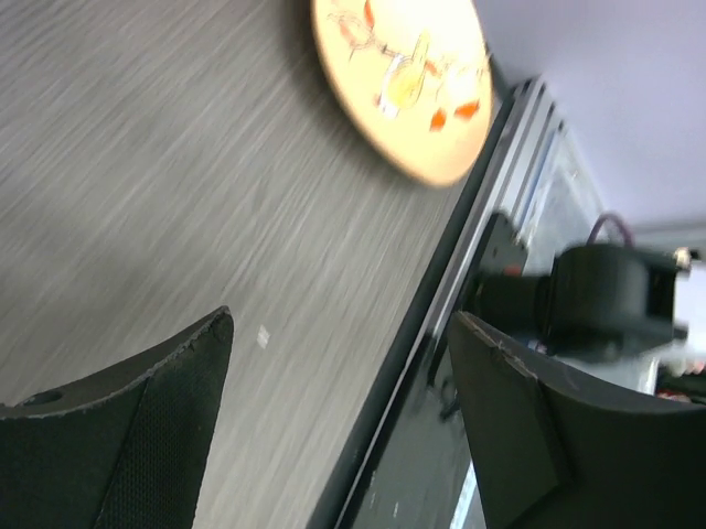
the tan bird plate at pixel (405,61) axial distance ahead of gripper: 10.6 in
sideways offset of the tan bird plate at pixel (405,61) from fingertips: right by 1.9 in
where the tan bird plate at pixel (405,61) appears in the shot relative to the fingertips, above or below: above
